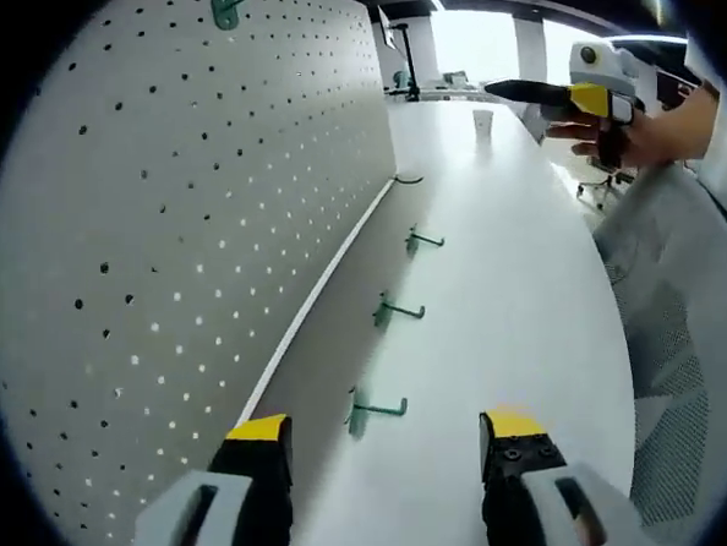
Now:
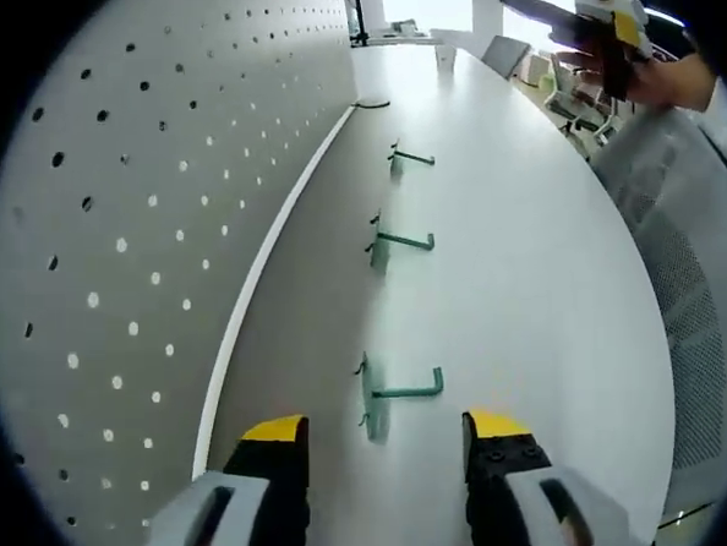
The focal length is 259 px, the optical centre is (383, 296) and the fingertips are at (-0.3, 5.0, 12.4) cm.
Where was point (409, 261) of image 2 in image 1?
[402, 325]
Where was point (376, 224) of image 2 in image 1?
[384, 296]
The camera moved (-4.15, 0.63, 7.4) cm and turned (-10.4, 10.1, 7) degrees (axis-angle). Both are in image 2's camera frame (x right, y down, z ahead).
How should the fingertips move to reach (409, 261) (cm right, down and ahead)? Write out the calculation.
Same point in image 1: (402, 325)
Lens distortion: small
Corrected for the turn = (402, 325) rotated by (10.4, -10.1, -7) degrees = (357, 278)
Parallax in x = 357 - 409 = -52 px
Pixels from centre = 357 - 383 = -26 px
Depth = (focal length * move right - pixels from centre * move ahead) / parallax = (259 * (-4.15) - (-26) * 7.4) / (-52) = (-1074.85 - (-192.4)) / (-52) = -882.45 / (-52) = 17.0 cm
Right of the camera = (x - centre x) * depth / focal length = (409 - 383) * 17.0 / 259 = 1.7 cm
Down from the camera = (y - centre y) * depth / focal length = (261 - 296) * 17.0 / 259 = -2.3 cm
Offset = (right, down, depth) - fingertips = (1.7, -2.3, 17.0) - (-0.3, 5.0, 12.4) = (2.0, -7.3, 4.6) cm
Between the fingers? no
